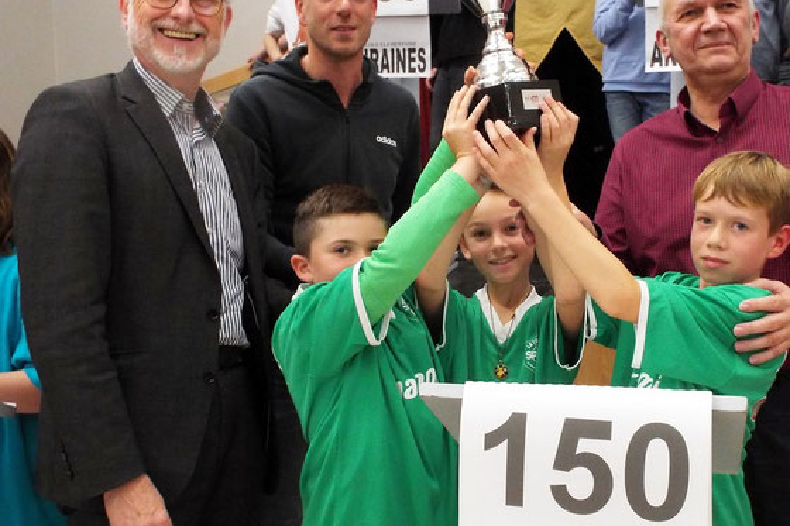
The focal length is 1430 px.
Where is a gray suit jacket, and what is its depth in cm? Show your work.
Position in the image: (123, 284)
Edges: (119, 72), (127, 478)
Size in the image = √((127 − 119)² + (478 − 72)²) = 406 px
True size ≈ 63.0 cm
Distance from the camera = focal length × true size ÷ size in the image = 1430 × 63.0 ÷ 406 = 221.9 cm
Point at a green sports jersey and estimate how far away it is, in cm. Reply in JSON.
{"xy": [374, 416], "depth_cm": 223.7}
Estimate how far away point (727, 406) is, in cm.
175.5
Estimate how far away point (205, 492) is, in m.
2.313
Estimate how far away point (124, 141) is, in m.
2.227
